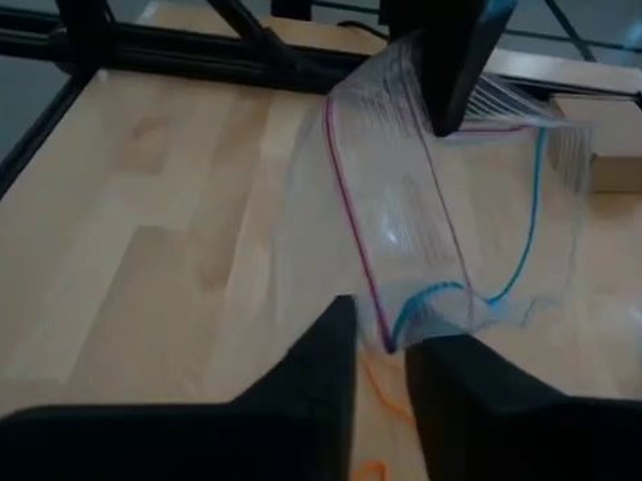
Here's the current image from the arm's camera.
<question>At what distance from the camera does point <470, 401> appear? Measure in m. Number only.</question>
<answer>0.062</answer>
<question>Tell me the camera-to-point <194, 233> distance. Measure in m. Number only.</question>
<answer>0.372</answer>
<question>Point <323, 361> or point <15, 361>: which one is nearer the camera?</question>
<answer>point <323, 361></answer>
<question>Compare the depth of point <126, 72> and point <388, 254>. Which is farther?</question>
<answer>point <126, 72></answer>
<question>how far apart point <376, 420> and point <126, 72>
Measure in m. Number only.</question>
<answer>0.473</answer>
